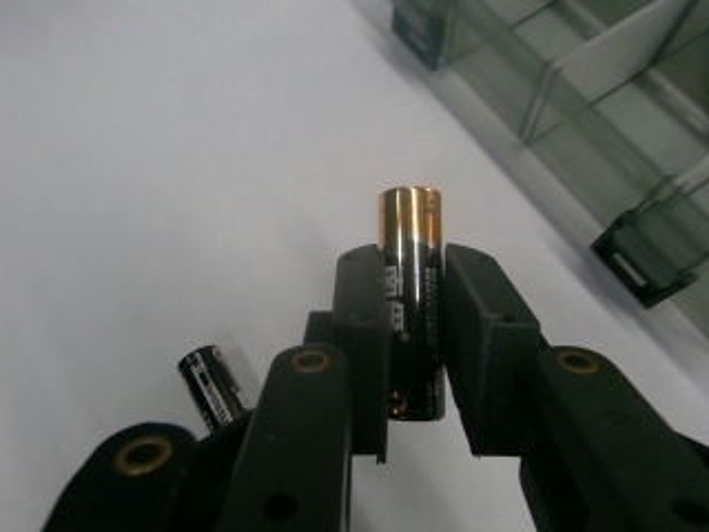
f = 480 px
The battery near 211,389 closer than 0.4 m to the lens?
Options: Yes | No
Yes
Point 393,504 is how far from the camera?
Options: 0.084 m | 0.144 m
0.144 m
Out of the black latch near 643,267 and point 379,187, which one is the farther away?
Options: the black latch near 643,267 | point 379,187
point 379,187
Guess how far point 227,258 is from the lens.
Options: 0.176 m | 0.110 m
0.176 m
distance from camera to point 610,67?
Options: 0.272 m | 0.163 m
0.163 m
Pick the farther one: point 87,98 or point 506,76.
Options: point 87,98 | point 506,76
point 87,98
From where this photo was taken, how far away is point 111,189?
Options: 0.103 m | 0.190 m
0.190 m
